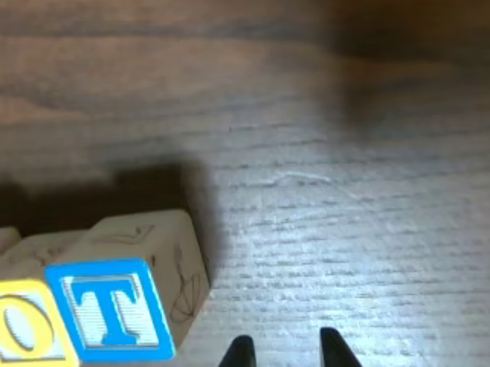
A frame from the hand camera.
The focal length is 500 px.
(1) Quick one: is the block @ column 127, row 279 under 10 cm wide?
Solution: yes
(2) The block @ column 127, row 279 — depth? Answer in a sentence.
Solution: The distance from the camera to the block @ column 127, row 279 is 12.2 cm.
